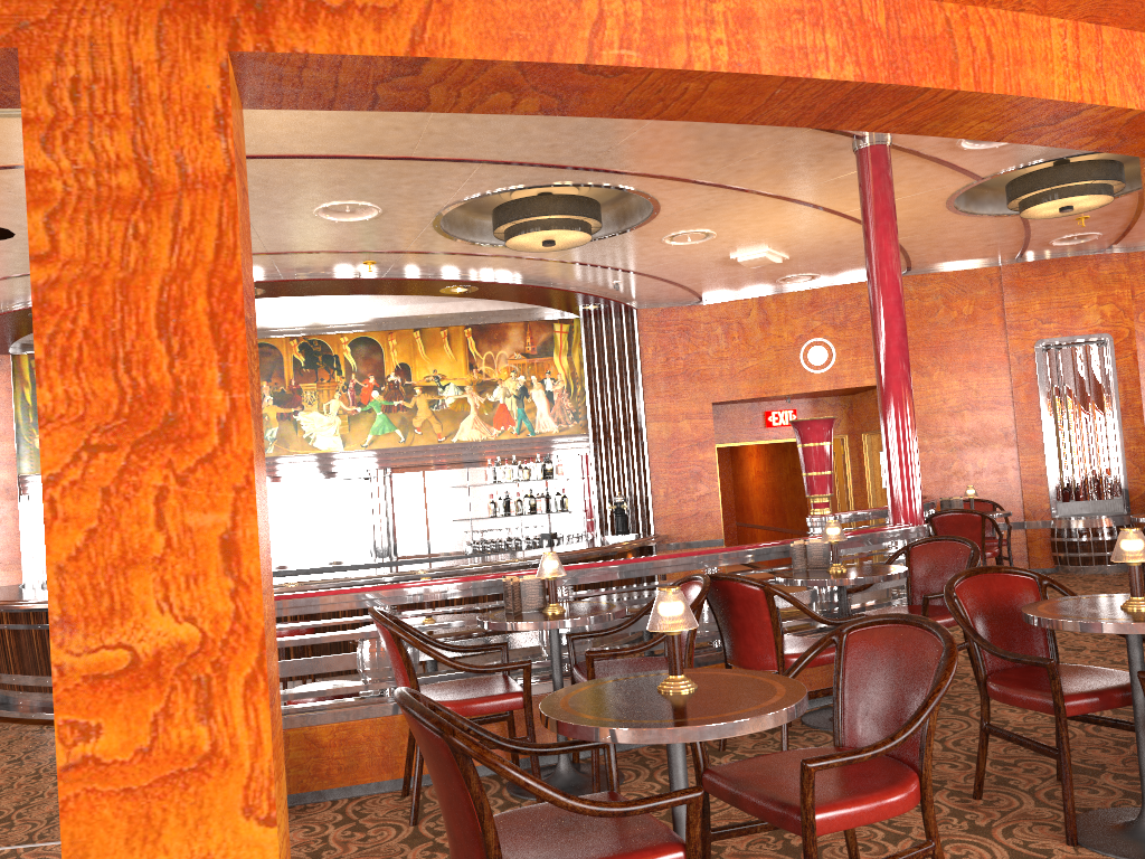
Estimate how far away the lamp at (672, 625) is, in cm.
246.3
